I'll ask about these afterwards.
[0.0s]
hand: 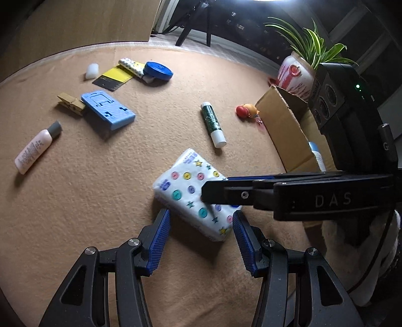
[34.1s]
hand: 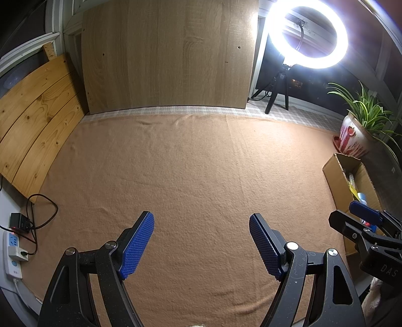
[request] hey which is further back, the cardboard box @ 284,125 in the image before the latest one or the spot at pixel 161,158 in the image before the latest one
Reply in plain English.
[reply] The cardboard box @ 284,125 in the image before the latest one is deeper.
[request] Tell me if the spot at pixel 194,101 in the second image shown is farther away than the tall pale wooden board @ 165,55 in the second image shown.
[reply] yes
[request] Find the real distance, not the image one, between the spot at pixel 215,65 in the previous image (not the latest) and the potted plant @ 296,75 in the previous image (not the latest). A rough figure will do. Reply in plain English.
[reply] Estimated: 222 mm.
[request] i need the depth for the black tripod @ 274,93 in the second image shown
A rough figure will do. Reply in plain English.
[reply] The black tripod @ 274,93 in the second image shown sits about 436 mm away.
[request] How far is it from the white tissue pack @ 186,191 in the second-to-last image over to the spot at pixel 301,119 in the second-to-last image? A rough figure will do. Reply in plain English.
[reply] Straight line: 372 mm.
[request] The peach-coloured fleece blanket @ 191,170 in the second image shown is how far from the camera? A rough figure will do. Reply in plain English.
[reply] Looks like 302 mm.
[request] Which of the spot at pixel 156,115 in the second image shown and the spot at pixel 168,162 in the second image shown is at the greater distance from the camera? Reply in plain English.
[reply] The spot at pixel 156,115 in the second image shown sits farther back.
